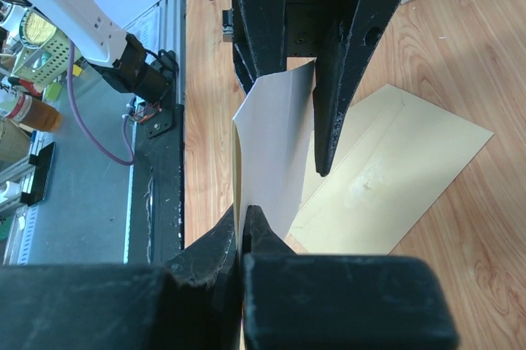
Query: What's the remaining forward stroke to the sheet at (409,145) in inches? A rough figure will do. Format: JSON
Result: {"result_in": 7}
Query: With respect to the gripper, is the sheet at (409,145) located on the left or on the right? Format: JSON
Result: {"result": "right"}
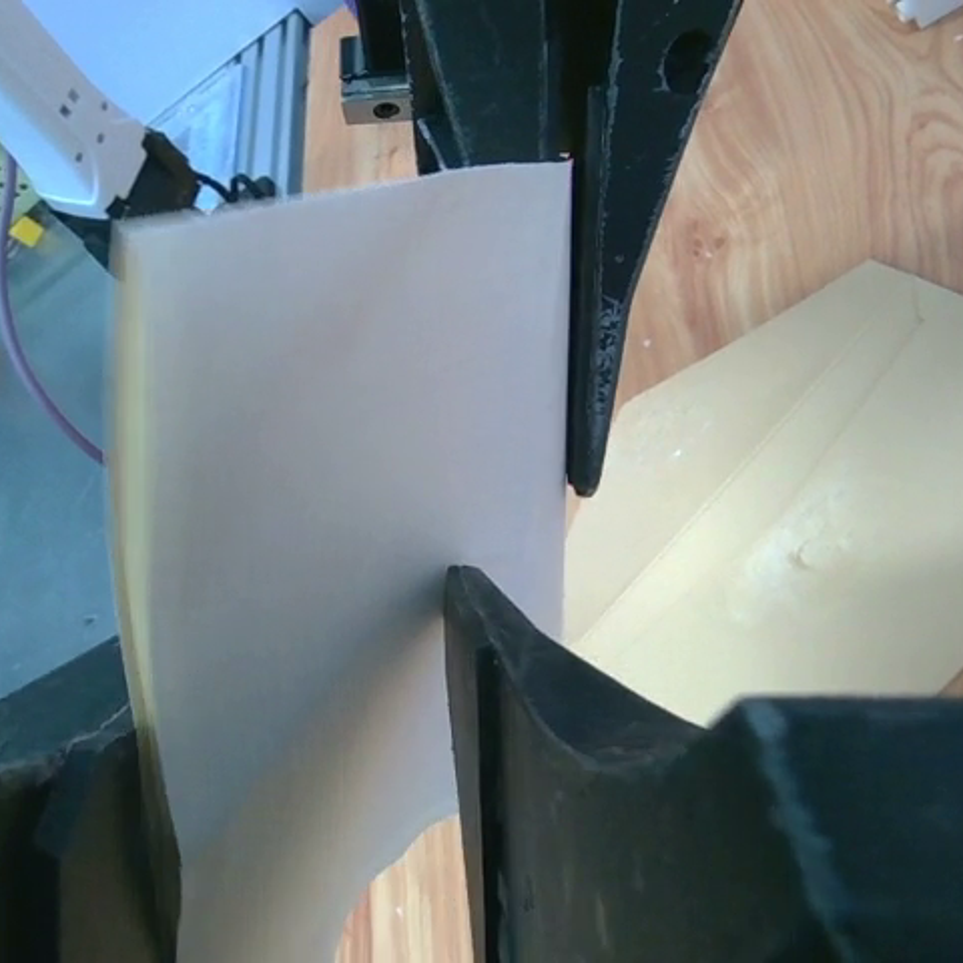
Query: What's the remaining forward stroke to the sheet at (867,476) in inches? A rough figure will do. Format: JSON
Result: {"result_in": 5}
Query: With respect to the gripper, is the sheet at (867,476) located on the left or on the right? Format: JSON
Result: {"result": "right"}
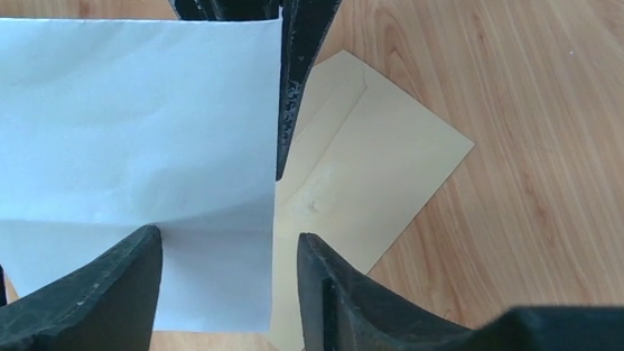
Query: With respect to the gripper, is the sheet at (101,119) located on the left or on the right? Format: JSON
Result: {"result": "left"}
